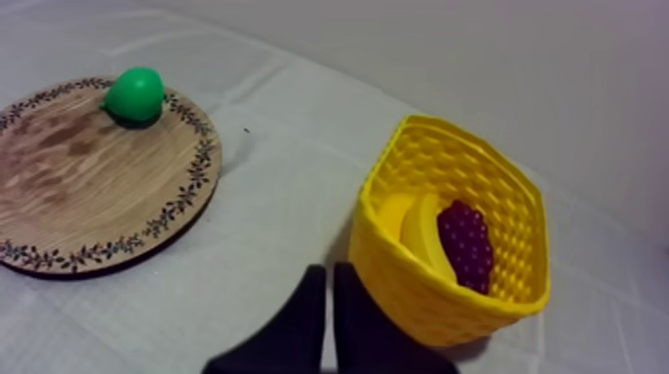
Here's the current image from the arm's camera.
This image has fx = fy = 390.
1. whats closer to the camera the surface at (x=588, y=164) or the surface at (x=388, y=180)
the surface at (x=388, y=180)
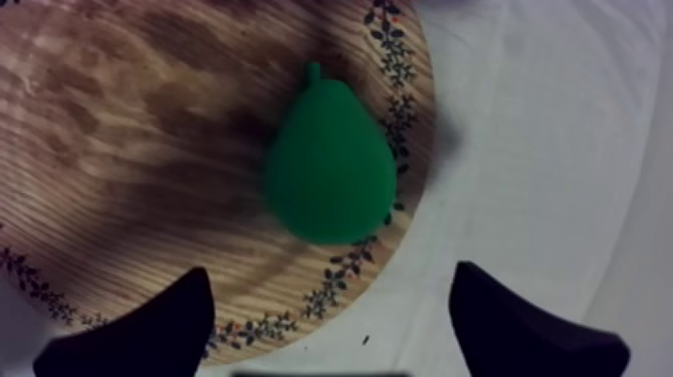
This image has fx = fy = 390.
2. whats closer to the camera the pear at (x=328, y=165) or the surface at (x=388, y=249)
the pear at (x=328, y=165)
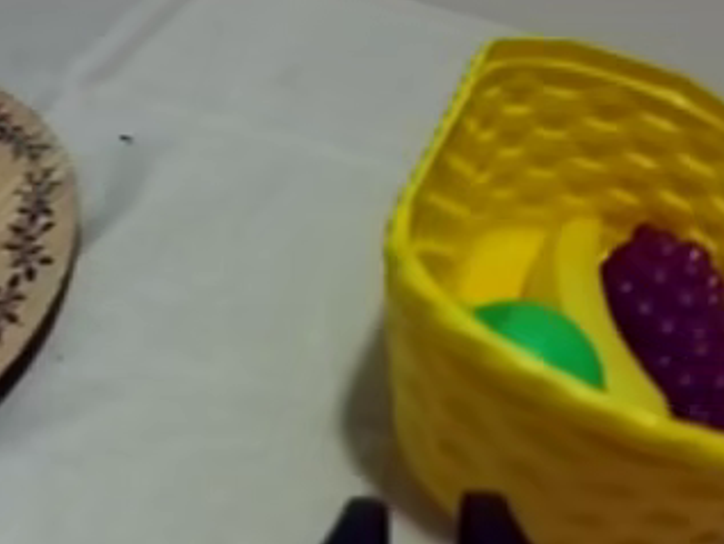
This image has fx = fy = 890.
3. whats closer to the camera the grapes at (x=674, y=321) or the surface at (x=690, y=467)
the surface at (x=690, y=467)
